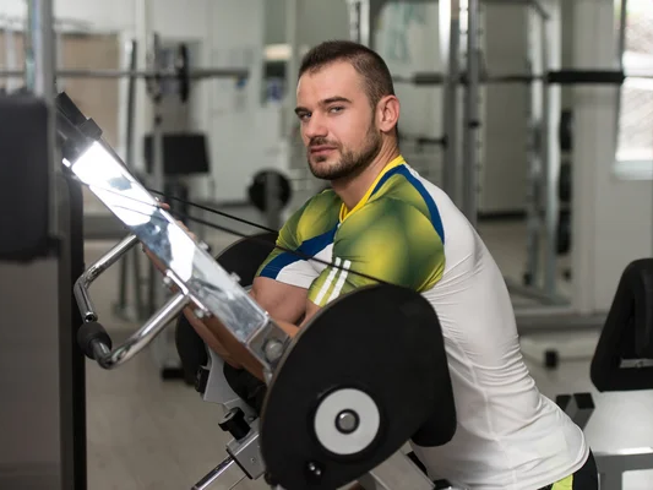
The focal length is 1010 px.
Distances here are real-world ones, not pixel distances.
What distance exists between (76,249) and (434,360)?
71 cm

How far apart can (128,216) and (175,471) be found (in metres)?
1.70

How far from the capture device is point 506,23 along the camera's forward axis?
742 centimetres

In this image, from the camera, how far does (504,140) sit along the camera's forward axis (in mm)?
8360

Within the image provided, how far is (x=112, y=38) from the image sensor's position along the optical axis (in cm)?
512

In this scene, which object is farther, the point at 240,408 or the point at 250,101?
the point at 250,101

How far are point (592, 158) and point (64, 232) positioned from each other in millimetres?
3865

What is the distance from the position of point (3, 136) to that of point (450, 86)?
3.61 meters

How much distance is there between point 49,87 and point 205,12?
1.88m

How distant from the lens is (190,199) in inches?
202

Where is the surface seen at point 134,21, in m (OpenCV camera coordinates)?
(-0.97, -1.13, 5.08)

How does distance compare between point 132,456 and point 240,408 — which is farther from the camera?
point 132,456

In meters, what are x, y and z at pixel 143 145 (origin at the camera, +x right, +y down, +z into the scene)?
(-0.93, -0.51, 5.12)

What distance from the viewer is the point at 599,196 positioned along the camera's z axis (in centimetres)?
511

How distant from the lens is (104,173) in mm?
1325

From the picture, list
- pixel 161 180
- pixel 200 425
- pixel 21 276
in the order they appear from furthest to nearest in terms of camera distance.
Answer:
pixel 161 180, pixel 200 425, pixel 21 276

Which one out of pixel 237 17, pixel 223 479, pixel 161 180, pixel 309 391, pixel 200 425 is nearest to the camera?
pixel 309 391

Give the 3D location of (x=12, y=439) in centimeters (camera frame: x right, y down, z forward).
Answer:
(-60, 37, 194)

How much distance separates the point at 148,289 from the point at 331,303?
3839mm

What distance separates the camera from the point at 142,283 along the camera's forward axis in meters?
5.28

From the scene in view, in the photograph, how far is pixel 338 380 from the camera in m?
1.23

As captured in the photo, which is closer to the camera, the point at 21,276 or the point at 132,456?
the point at 21,276

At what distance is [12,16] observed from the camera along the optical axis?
5190 millimetres
